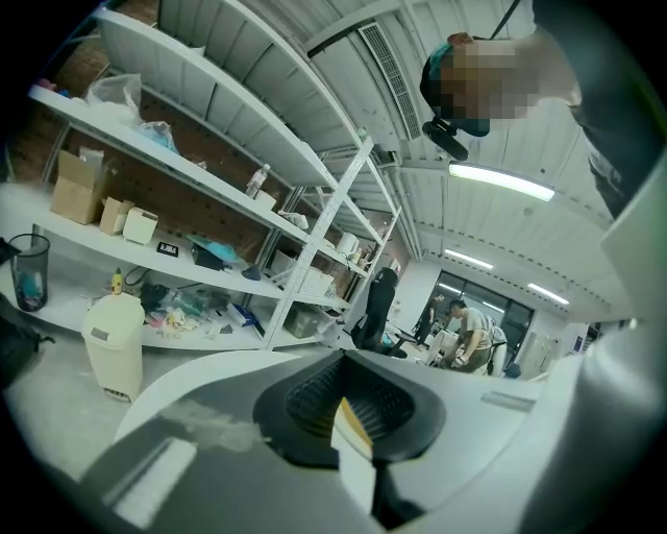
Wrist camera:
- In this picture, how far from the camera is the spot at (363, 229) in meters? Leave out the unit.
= 1.68
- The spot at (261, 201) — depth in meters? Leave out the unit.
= 0.72
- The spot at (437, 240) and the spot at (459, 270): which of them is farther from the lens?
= spot at (459, 270)
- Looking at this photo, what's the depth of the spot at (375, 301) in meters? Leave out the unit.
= 1.48
